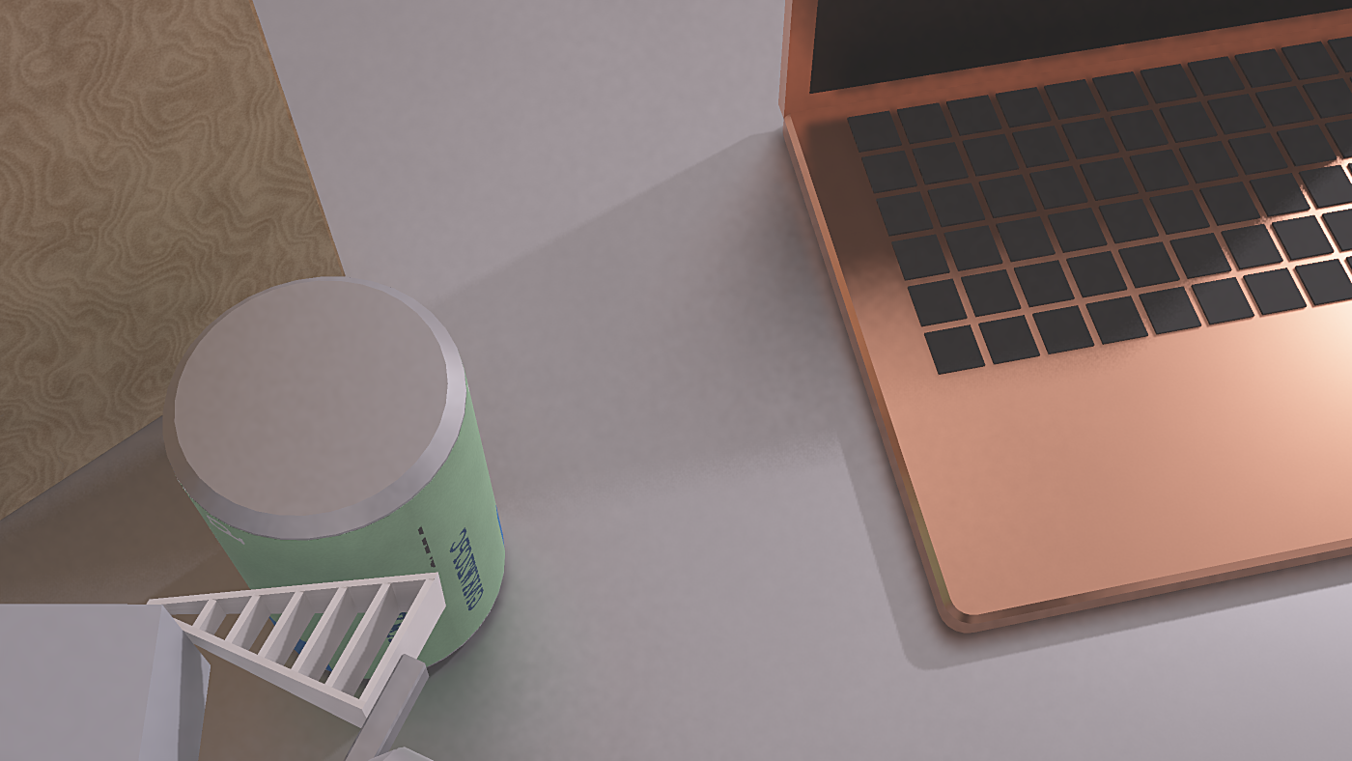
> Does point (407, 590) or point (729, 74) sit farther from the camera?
It's point (729, 74).
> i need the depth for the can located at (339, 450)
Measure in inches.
The depth is 13.2 inches.
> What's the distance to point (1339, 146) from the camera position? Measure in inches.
Around 20.2 inches.
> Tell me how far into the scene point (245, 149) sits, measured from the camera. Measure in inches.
Estimated at 16.0 inches.
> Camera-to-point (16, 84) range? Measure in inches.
It's roughly 13.4 inches from the lens.
